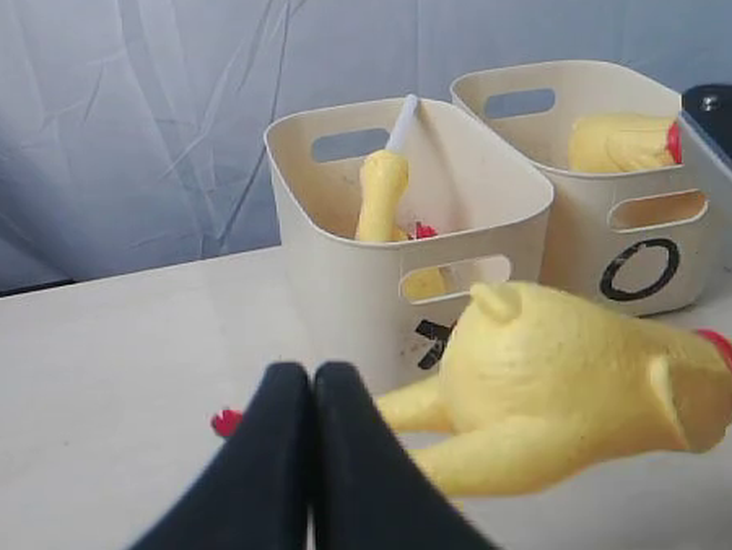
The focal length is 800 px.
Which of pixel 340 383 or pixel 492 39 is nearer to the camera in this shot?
pixel 340 383

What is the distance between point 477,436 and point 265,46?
61.9cm

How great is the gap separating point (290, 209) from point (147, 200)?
0.360 m

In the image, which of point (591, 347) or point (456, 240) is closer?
point (591, 347)

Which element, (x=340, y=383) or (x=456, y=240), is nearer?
(x=340, y=383)

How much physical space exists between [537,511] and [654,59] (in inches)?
25.54

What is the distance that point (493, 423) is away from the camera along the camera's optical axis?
0.288 meters

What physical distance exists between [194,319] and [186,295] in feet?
0.129

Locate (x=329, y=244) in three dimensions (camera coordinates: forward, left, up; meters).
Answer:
(0.526, 0.024, 0.020)

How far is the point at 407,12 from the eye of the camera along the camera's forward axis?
839mm

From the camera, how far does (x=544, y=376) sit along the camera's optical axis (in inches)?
10.99

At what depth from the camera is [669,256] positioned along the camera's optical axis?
25.54 inches

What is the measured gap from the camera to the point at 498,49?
90.0 cm

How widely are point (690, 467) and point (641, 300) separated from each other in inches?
6.19

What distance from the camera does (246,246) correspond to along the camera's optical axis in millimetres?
956

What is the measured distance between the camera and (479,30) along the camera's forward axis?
878 mm

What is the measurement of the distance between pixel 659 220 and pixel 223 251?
0.506m

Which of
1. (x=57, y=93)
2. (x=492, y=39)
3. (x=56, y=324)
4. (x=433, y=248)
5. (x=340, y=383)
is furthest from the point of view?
(x=492, y=39)

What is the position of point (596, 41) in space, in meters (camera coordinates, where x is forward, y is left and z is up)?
(0.933, -0.265, 0.270)

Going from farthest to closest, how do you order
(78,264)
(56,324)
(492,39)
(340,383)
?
(78,264) > (492,39) > (56,324) > (340,383)

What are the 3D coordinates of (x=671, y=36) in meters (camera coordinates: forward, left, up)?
(0.959, -0.358, 0.281)

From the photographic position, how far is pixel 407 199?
77.2 centimetres

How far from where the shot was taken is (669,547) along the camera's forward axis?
50.1 centimetres
